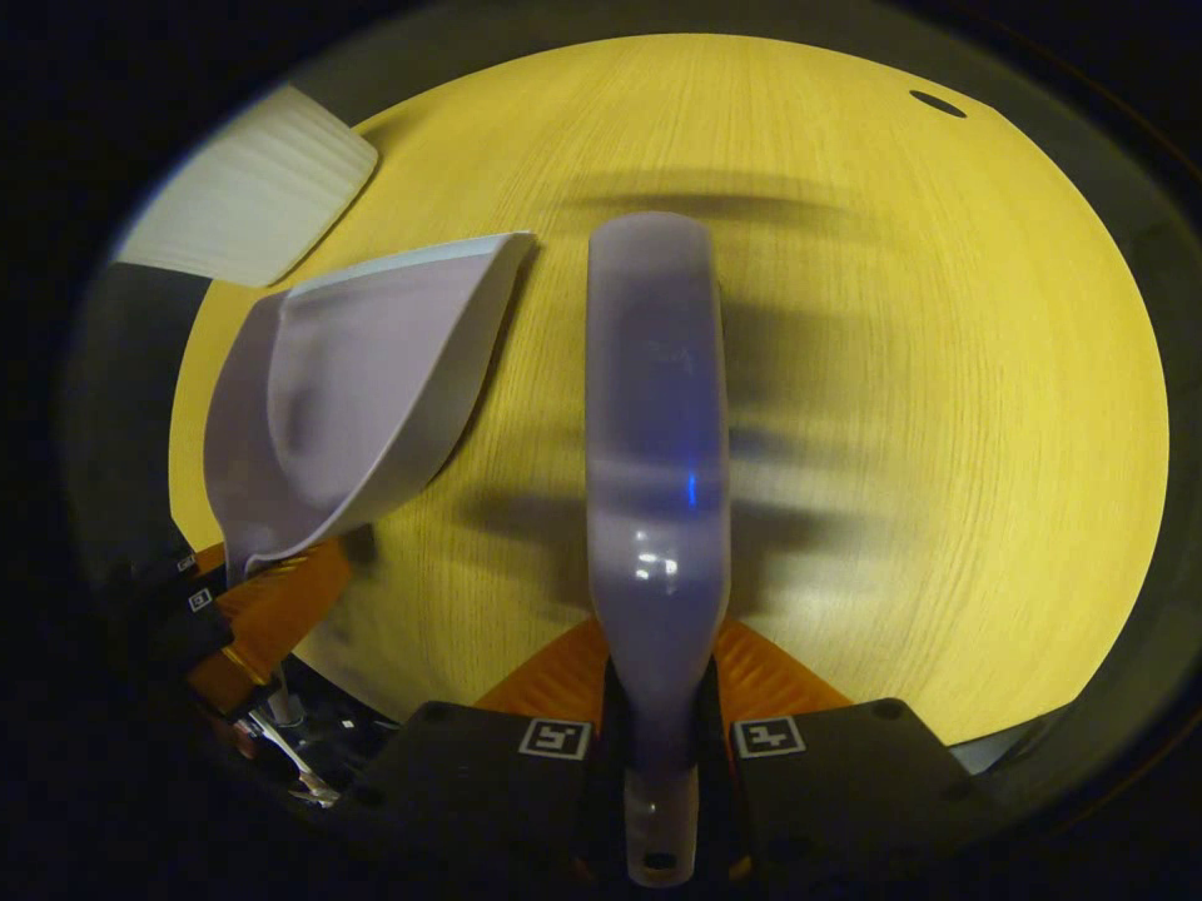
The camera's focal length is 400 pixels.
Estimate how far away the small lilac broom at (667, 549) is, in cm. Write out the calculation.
Real size: about 3.3 cm
Edges: (588, 552), (730, 548)
Size in the image = sqrt((730 - 588)^2 + (552 - 548)^2) = 142 px
Depth = focal length * real size / size in the image = 400 * 3.3 / 142 = 9.3 cm
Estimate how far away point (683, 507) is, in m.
0.09
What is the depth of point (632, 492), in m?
0.09
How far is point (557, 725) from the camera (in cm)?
6.5
